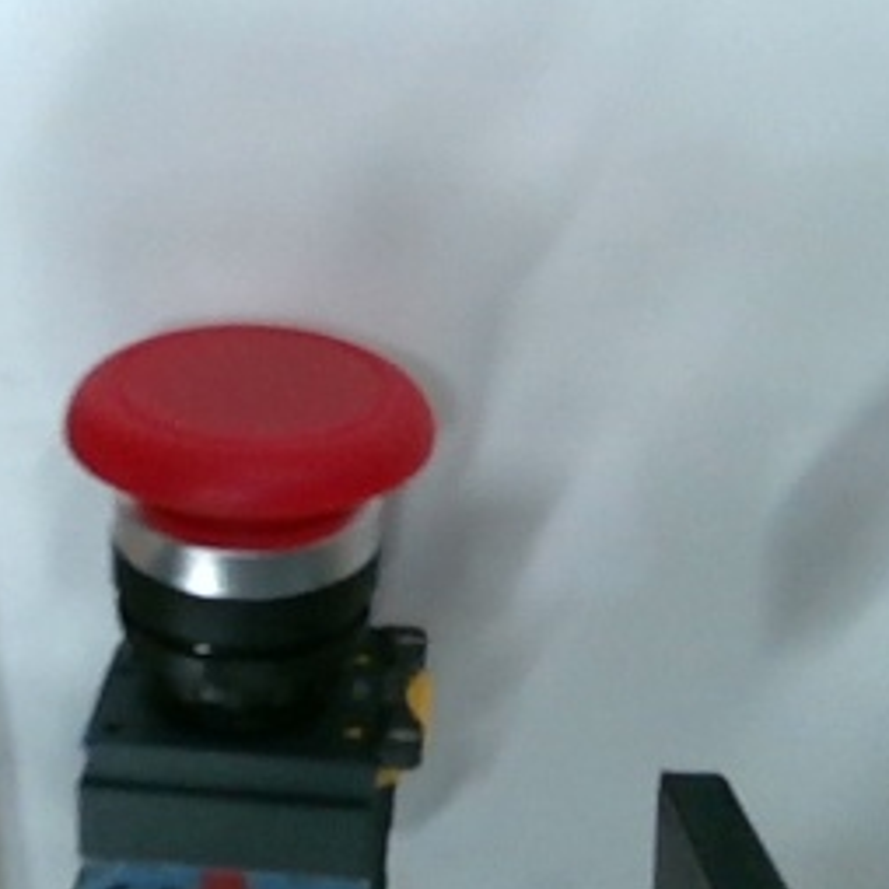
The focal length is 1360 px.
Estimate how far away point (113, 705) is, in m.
0.20
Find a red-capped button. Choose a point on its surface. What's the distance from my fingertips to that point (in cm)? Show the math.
Where the fingertips would meet: pixel (273, 806), depth ≈ 16.4 cm
Red-capped button: pixel (250, 432), depth ≈ 17.8 cm
Ahead = object depth − fingertip depth = 17.8 − 16.4 = 1.4 cm
Right of the fingertips ≈ -0.4 cm
Down from the fingertips ≈ -4.4 cm
Total distance = √(ahead² + right² + down²) = √(1.4² + (-0.4)² + (-4.4)²) = 4.6 cm
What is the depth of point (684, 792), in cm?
14.0
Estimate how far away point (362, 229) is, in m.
0.19
